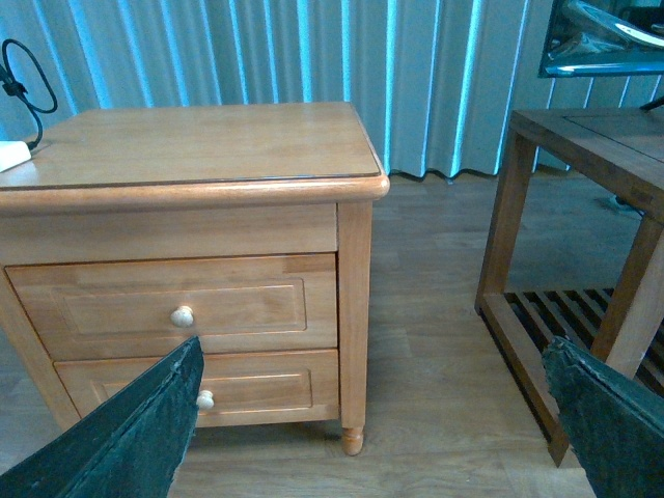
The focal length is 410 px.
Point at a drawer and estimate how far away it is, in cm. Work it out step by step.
Location: (271, 303)
Edges: (28, 314), (335, 300)
Apparent size = √((335 − 28)² + (314 − 300)²) = 307 px
Real size ≈ 36.8 cm
Depth = focal length × real size / apparent size = 410 × 36.8 / 307 = 49.1 cm
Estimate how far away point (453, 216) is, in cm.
141.1
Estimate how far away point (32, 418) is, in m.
0.754
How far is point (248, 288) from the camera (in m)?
0.487
